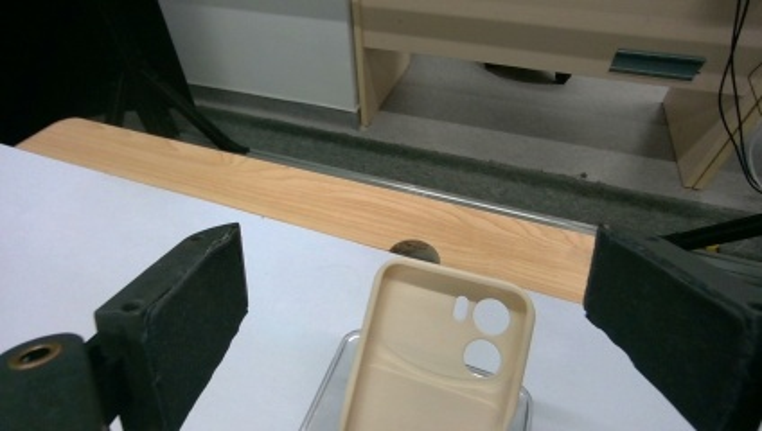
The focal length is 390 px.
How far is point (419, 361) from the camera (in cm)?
20.0
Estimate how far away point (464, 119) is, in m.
1.632
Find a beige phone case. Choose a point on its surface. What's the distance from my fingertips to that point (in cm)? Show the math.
Where the fingertips would meet: pixel (411, 237), depth ≈ 11.2 cm
Beige phone case: pixel (416, 390), depth ≈ 19.7 cm
Forward = object depth - fingertip depth = 19.7 - 11.2 = 8.5 cm
Right of the fingertips ≈ 0.9 cm
Down from the fingertips ≈ 8.2 cm
Straight-line distance = √(forward² + right² + down²) = √(8.5² + 0.9² + 8.2²) = 11.8 cm
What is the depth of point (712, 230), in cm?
101.6
